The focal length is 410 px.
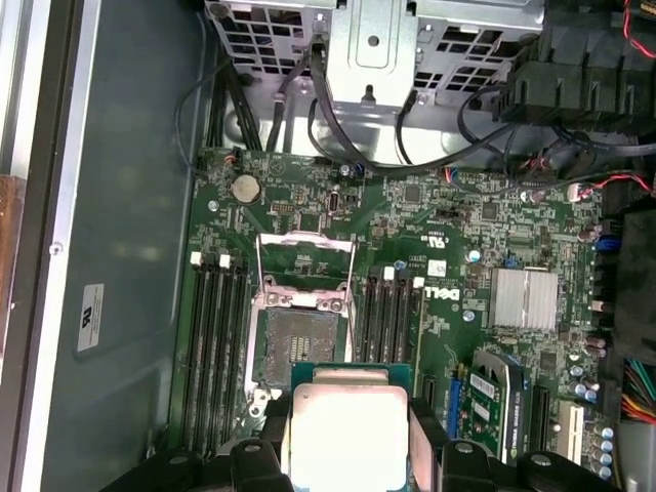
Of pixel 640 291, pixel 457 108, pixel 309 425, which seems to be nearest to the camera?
pixel 309 425

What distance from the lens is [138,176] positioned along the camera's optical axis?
22.3cm

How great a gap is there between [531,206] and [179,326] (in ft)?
0.899

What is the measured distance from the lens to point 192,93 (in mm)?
285

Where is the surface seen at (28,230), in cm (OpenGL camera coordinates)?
(-11.0, 0.7, -14.9)

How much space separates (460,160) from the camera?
31.3 centimetres

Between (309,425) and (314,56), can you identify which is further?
(314,56)

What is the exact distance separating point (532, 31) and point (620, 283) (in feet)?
0.565

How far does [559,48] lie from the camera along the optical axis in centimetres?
22.8

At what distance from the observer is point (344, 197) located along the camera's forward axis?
0.301 metres

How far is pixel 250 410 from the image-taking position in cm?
29.3

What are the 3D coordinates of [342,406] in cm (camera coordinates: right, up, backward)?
(0.6, -5.7, -14.8)

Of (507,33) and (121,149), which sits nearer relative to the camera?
(121,149)

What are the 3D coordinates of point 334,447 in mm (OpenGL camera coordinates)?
(3, -72, -148)

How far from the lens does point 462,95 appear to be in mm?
315

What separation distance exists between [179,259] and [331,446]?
193 millimetres

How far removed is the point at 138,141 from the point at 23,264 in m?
0.096

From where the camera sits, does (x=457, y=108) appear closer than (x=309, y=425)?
No

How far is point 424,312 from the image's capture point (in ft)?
0.975

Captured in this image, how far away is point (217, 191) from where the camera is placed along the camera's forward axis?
0.302 m

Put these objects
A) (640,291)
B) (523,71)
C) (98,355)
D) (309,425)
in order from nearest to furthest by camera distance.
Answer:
(309,425)
(98,355)
(523,71)
(640,291)

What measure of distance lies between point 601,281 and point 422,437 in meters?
0.242

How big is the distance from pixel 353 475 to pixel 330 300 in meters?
0.152
